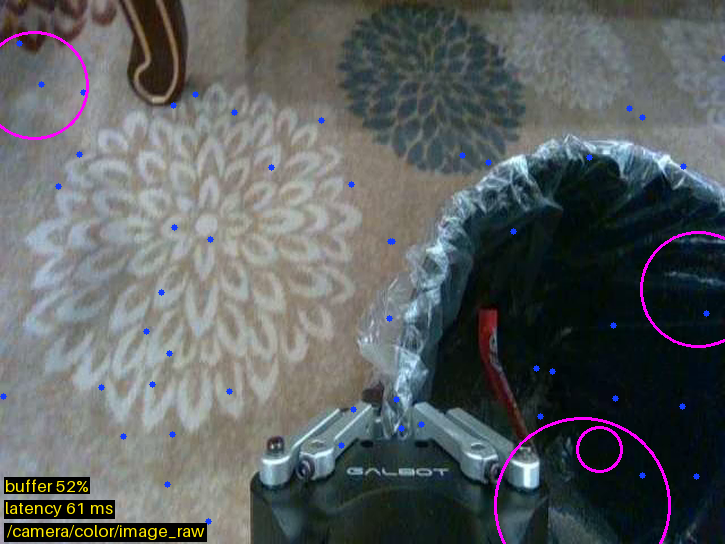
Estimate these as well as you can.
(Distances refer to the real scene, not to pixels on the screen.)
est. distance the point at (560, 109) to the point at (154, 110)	742 mm
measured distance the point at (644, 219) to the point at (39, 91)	798 mm
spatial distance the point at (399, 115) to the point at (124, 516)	587 mm
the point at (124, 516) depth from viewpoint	389 mm
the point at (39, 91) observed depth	579 mm
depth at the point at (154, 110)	596 mm
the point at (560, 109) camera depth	725 mm
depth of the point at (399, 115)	663 mm
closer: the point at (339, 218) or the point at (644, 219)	the point at (644, 219)
